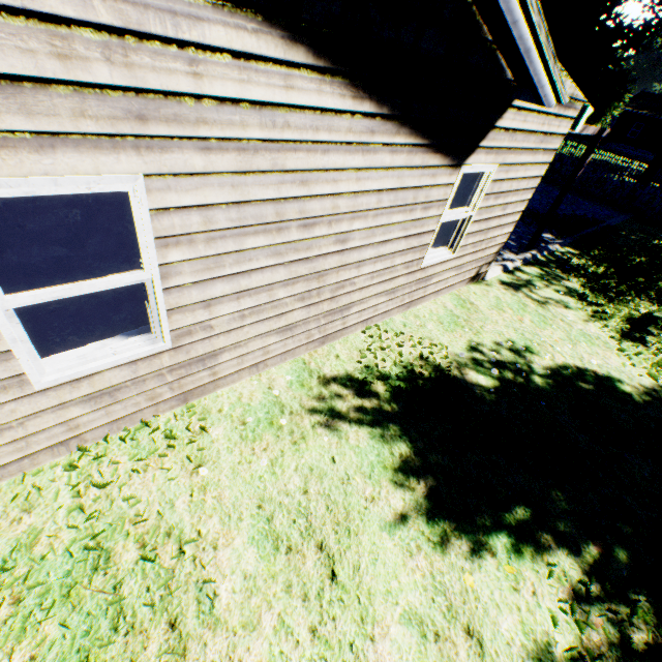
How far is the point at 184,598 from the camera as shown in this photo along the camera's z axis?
8.51 feet

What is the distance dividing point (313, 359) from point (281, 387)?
2.32ft

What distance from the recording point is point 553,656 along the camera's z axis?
9.03 ft

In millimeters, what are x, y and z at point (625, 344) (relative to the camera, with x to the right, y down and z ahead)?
(6036, 286, 6789)

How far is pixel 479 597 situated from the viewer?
297 cm

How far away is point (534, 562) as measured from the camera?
129 inches

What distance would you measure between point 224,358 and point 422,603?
3.02m

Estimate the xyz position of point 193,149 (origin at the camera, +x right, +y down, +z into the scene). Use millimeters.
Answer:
(-957, -1267, 2311)

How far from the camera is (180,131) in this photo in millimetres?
2197

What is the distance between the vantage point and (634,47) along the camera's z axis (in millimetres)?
19688

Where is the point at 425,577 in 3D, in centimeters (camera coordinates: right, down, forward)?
(86, 224, 301)

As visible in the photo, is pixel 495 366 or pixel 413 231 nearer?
pixel 413 231

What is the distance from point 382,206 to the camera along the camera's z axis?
156 inches

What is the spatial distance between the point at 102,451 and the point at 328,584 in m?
2.50

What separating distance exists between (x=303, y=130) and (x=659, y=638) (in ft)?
18.0

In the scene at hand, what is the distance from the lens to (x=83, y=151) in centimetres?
195

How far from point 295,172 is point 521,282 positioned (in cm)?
719

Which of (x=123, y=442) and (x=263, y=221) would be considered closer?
(x=263, y=221)

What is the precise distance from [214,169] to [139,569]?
10.6 feet

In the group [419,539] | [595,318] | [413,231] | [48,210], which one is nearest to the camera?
[419,539]

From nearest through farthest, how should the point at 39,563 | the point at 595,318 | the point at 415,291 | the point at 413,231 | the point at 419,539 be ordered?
the point at 39,563
the point at 419,539
the point at 413,231
the point at 415,291
the point at 595,318

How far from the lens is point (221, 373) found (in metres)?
3.95

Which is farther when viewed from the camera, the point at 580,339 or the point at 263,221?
the point at 580,339
